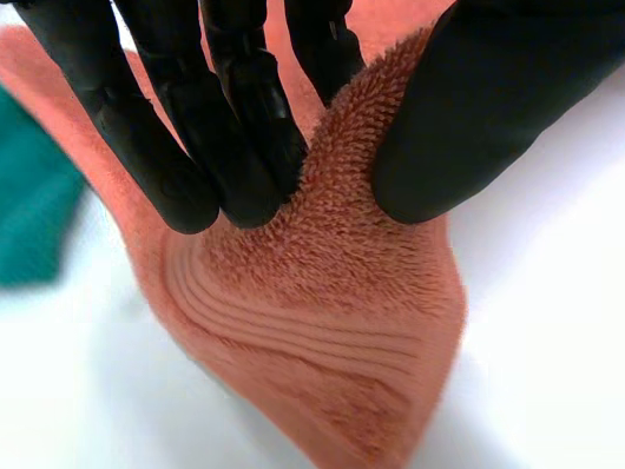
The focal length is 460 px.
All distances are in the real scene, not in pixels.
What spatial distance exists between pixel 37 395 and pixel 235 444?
119 millimetres

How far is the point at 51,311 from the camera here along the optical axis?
0.266 metres

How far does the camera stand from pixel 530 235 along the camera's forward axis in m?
0.212

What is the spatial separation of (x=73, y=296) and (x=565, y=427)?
0.836ft

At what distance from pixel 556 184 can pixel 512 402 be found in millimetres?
103

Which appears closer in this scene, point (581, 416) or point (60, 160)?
point (581, 416)

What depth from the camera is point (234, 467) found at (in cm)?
20.1

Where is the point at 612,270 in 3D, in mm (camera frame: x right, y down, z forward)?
(127, 15, 198)

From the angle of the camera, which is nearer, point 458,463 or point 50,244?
point 458,463

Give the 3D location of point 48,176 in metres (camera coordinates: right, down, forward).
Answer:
(-0.179, -0.040, 0.307)

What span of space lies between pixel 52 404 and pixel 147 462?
6.7 cm

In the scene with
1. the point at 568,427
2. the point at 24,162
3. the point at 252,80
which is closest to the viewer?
the point at 252,80

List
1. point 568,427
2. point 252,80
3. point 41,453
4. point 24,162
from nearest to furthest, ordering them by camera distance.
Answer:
1. point 252,80
2. point 568,427
3. point 41,453
4. point 24,162

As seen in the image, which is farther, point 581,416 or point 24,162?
point 24,162

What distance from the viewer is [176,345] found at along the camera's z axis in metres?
0.234

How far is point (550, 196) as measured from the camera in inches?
8.58

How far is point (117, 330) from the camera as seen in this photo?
0.248 metres

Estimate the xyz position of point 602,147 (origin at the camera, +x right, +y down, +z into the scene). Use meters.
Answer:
(0.138, -0.041, 0.222)

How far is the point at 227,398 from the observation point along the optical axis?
0.704 feet

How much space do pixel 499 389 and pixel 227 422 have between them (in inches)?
4.66

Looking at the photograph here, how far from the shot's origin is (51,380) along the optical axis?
0.801 ft

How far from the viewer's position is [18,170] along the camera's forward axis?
308mm

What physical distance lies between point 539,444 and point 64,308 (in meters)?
0.249
